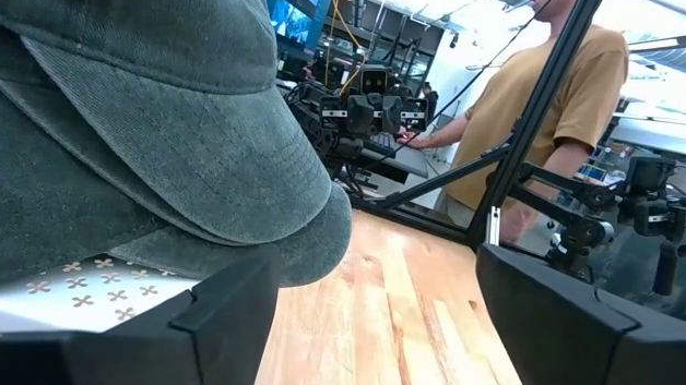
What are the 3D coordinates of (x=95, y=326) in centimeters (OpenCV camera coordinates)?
(-8.3, 4.5, 11.8)

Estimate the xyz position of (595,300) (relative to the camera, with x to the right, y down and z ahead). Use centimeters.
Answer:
(4.9, 2.1, 6.8)

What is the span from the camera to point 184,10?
0.133 metres

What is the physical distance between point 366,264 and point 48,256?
0.448 metres

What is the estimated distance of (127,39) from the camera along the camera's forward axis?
129 mm

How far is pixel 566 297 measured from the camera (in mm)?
69

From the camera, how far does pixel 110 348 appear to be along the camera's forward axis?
4.1cm

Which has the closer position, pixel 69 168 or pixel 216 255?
pixel 69 168

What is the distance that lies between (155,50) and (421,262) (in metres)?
0.561

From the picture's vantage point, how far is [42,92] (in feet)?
0.416

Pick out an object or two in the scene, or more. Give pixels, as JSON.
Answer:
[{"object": "person", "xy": [511, 101]}]

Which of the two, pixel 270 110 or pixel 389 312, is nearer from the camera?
pixel 270 110

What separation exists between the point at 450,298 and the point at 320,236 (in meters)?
0.385

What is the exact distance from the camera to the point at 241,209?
0.573 ft

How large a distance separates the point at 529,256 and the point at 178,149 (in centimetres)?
86.9

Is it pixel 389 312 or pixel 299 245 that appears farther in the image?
pixel 389 312

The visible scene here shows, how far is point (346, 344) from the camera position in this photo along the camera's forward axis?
0.360m

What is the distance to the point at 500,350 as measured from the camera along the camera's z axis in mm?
444
